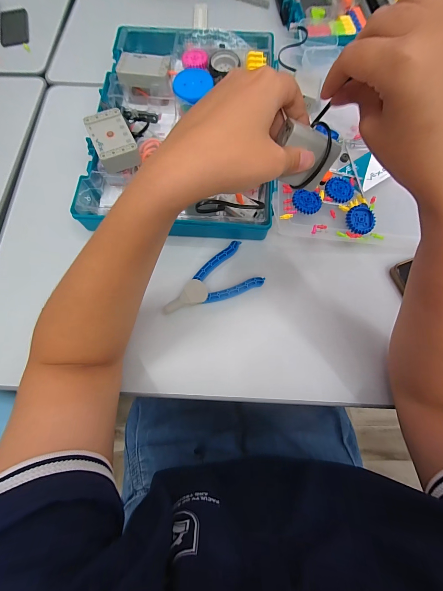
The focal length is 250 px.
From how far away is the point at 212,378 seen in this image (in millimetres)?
325

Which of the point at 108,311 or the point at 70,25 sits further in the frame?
the point at 70,25

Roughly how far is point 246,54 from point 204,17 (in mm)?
192

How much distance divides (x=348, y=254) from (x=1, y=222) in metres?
0.495

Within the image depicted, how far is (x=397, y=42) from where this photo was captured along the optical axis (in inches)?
5.39

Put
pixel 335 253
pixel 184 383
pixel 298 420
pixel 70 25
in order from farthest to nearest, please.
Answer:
1. pixel 70 25
2. pixel 298 420
3. pixel 335 253
4. pixel 184 383

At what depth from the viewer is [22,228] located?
0.388 metres

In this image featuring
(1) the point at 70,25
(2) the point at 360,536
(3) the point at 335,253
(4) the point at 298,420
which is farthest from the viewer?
(1) the point at 70,25

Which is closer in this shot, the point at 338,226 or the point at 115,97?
the point at 338,226

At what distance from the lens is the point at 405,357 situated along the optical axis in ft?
0.803

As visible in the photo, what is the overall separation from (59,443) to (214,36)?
1.881 feet

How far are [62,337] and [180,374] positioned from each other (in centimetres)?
14.5

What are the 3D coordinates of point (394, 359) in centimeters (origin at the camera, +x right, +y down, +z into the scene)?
(18.3, 6.8, 26.1)

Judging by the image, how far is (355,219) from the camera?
13.11 inches

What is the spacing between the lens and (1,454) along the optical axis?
0.183m

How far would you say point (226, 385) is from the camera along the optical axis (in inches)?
12.82

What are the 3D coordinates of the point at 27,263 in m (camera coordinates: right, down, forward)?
(-0.314, -0.051, 0.401)

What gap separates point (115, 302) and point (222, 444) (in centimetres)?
31.0

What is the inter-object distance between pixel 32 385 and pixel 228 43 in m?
0.538

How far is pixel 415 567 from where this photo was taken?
0.525 ft

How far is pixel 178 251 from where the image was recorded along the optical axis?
33.6cm

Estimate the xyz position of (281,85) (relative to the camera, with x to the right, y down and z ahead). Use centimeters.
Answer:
(3.8, -13.3, 15.7)

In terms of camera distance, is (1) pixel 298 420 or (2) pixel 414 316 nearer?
(2) pixel 414 316
